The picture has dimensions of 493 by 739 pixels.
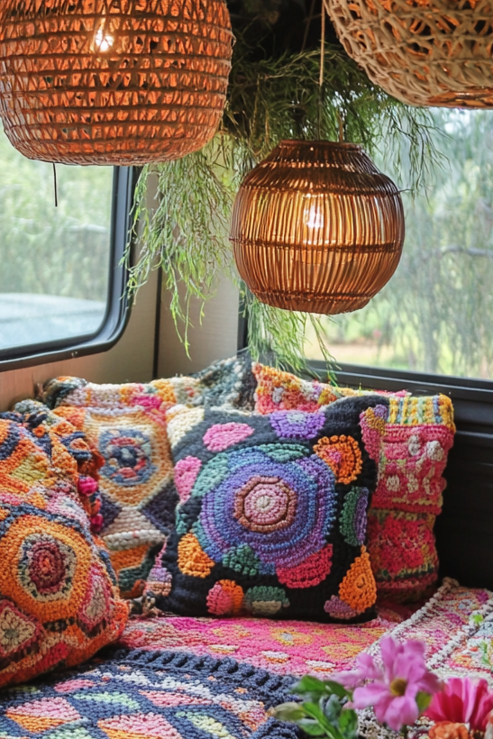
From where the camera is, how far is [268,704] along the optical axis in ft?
7.81

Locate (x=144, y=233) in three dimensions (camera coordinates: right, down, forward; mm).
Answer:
(-273, -364, 3166)

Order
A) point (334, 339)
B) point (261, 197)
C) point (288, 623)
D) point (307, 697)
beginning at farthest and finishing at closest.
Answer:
1. point (334, 339)
2. point (288, 623)
3. point (261, 197)
4. point (307, 697)

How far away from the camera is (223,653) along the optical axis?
260 centimetres

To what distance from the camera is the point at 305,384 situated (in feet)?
10.5

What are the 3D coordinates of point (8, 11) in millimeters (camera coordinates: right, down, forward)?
(-385, -580, 1895)

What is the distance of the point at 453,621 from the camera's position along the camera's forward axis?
2896 millimetres

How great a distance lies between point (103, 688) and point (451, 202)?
1.58 meters

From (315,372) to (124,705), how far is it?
1274mm

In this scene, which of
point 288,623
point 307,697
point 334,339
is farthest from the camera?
point 334,339

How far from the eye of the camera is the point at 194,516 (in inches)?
114

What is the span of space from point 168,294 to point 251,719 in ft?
5.31

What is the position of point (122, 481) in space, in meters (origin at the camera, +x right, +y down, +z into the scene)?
(-0.31, 0.28, 2.98)

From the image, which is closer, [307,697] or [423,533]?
[307,697]

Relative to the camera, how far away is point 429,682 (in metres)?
1.46

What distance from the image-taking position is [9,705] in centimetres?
233

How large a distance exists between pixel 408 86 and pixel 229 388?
189 centimetres

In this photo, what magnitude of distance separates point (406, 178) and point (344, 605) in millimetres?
1148

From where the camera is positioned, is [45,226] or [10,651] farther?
[45,226]

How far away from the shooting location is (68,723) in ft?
7.34

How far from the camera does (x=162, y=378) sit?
11.5ft

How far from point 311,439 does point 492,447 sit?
531 millimetres

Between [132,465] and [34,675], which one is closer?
[34,675]
